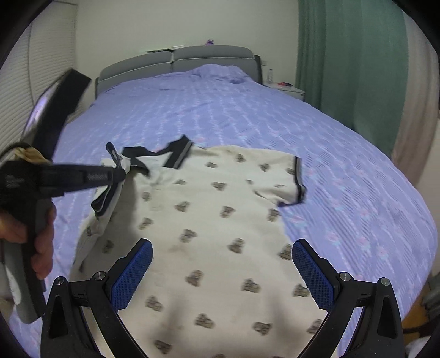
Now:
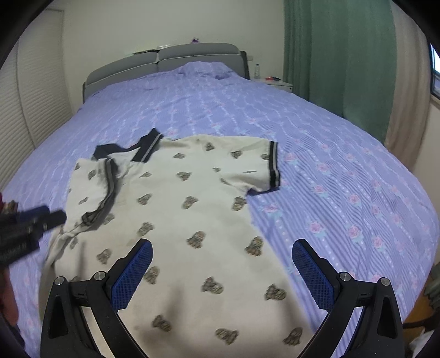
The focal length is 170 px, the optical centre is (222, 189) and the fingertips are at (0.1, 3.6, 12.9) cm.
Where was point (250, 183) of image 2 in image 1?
[280, 196]
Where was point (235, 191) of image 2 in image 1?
[268, 203]
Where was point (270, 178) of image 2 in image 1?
[297, 192]
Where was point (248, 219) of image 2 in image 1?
[281, 229]
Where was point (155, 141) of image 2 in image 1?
[186, 148]
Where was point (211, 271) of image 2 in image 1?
[250, 274]
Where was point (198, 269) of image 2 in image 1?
[238, 272]
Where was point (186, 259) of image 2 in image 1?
[227, 263]
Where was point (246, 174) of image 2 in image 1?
[276, 188]
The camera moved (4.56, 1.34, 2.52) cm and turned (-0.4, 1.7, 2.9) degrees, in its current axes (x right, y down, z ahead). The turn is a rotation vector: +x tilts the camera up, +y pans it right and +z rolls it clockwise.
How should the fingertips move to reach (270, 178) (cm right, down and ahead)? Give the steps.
Same point in image 1: (297, 192)
Lens distortion: too large to triangulate
Depth ≈ 23.2 cm
Right of the camera ≈ 6.8 cm
Down from the camera ≈ -1.6 cm
Offset = (right, down, depth) − fingertips = (6.8, -1.6, 23.2) − (0.1, 3.6, 12.9) = (6.7, -5.2, 10.3) cm
Is that point where the fingertips would close? no
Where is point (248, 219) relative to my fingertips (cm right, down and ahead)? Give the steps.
Same point in image 1: (281, 229)
Lens distortion: too large to triangulate
Depth ≈ 19.5 cm
Right of the camera = (x − centre x) × depth / focal length = (248 − 222) × 19.5 / 170 = 3.0 cm
Down from the camera = (y − centre y) × depth / focal length = (219 − 189) × 19.5 / 170 = 3.4 cm
Offset = (right, down, depth) − fingertips = (3.0, 3.4, 19.5) − (0.1, 3.6, 12.9) = (2.9, -0.2, 6.6) cm
Is that point where the fingertips would close? no
